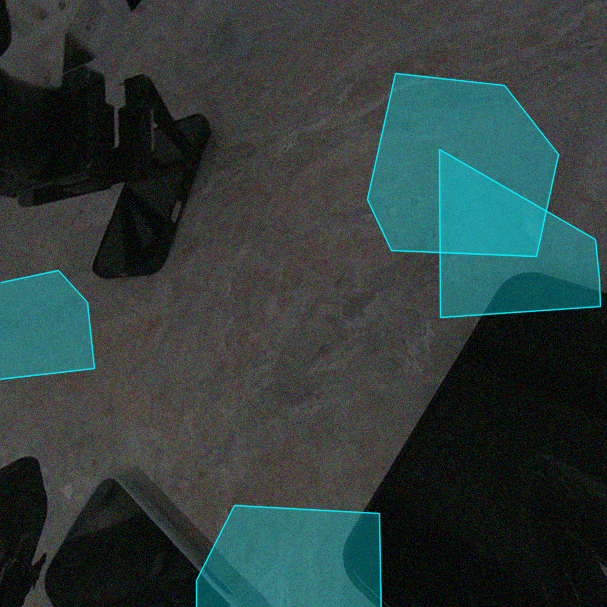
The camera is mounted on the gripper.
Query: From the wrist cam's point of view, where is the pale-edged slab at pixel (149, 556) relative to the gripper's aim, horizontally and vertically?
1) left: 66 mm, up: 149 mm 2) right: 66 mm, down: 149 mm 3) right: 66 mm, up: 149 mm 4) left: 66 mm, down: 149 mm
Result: 4
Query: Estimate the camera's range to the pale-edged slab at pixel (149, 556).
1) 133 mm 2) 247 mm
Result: 2
